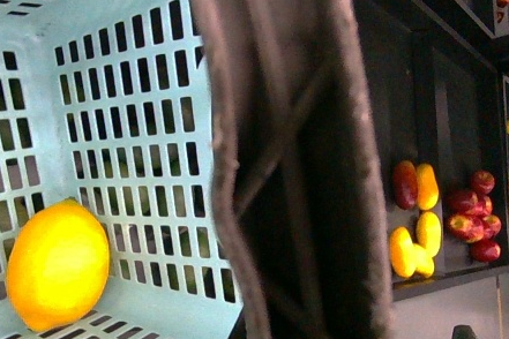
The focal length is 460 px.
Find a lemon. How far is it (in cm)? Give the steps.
Location: (61, 256)
Edge pixels: (12, 303), (103, 230)
Span in the image = sqrt((103 - 12)^2 + (303 - 230)^2) = 117 px
Actual span ≈ 7.2 cm
Depth = focal length * actual span / span in the image = 460 * 7.2 / 117 = 28.3 cm
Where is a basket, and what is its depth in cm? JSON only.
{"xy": [38, 77], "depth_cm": 31.6}
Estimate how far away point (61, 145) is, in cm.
33.0
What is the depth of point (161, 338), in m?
0.299
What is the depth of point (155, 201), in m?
0.293
